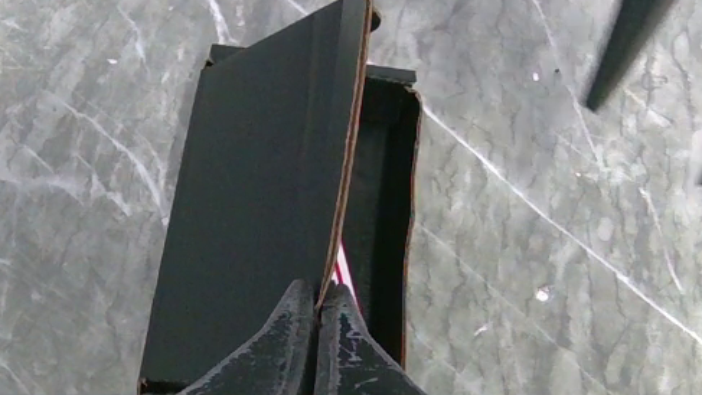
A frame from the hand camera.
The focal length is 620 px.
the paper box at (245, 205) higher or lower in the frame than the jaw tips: higher
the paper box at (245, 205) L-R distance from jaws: 0.026 m left
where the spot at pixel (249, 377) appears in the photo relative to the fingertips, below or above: below
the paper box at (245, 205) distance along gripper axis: 0.041 m
